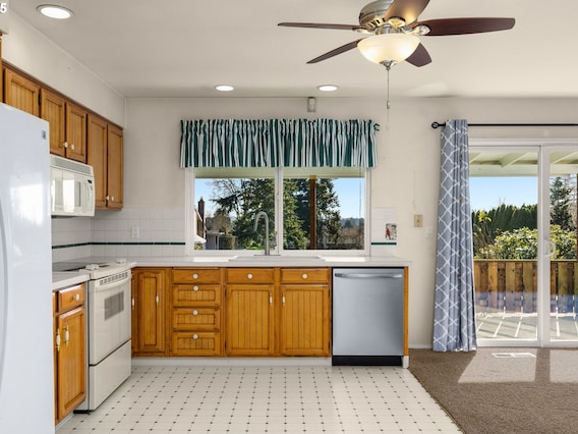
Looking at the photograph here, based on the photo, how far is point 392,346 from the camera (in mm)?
4560

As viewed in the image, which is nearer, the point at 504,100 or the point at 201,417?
the point at 201,417

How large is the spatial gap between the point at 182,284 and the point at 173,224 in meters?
0.80

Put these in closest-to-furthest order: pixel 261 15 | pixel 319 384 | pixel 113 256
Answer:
pixel 261 15 → pixel 319 384 → pixel 113 256

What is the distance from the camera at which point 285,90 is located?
16.0 feet

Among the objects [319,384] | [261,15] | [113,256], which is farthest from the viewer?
[113,256]

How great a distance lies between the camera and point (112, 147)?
483 cm

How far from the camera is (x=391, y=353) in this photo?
4.55 meters

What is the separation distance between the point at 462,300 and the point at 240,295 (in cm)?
212

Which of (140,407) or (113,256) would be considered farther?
(113,256)

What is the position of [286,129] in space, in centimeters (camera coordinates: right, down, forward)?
(-2, -83, 511)

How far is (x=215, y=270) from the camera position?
4586mm

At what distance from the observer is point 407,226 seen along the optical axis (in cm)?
524

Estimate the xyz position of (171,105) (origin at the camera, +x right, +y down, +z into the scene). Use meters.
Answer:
(-1.14, -1.08, 5.17)

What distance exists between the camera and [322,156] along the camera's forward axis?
5.13 m

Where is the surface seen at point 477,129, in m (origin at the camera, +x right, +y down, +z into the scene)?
(1.85, -0.85, 5.24)

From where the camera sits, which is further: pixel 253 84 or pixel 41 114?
pixel 253 84

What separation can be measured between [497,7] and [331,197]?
263 cm

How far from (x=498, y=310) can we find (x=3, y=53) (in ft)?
15.6

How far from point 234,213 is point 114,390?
2.05 meters

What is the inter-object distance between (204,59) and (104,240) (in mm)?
2174

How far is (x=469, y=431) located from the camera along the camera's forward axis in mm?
3166

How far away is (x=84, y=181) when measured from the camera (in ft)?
12.7
